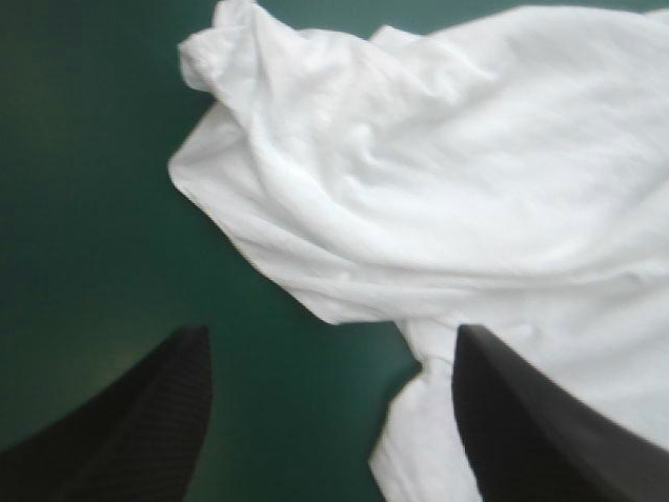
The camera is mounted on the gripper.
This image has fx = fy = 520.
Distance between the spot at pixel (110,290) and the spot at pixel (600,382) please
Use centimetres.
29.3

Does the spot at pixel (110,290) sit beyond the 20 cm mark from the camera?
Yes.

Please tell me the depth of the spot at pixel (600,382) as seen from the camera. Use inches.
11.9

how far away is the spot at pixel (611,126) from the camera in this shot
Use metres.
0.301

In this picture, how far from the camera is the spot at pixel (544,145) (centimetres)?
30.5

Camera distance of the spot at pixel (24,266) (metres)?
0.325

